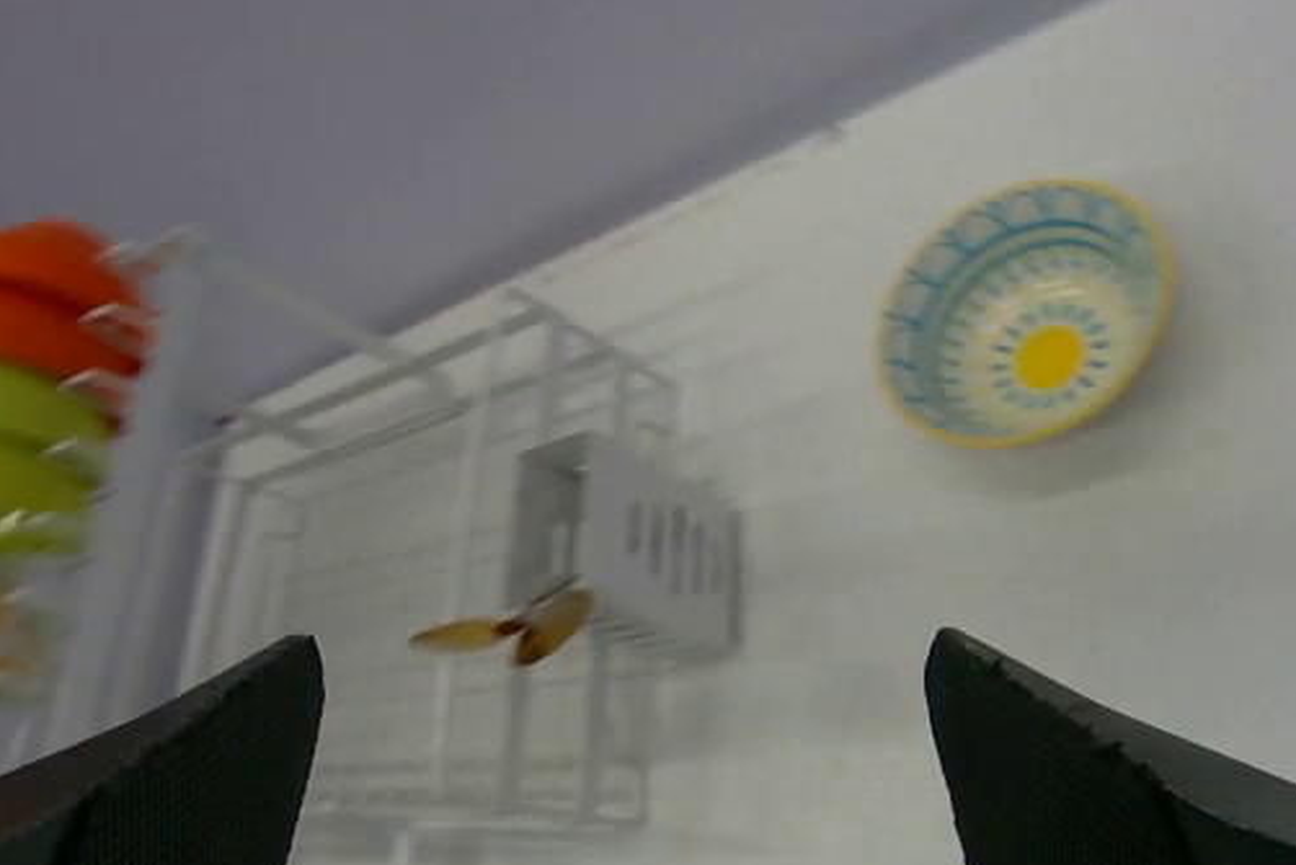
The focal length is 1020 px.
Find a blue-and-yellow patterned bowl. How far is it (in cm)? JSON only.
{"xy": [1023, 316], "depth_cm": 45.4}
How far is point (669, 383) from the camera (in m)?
0.603
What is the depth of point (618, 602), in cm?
44.9
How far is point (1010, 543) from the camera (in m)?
0.445
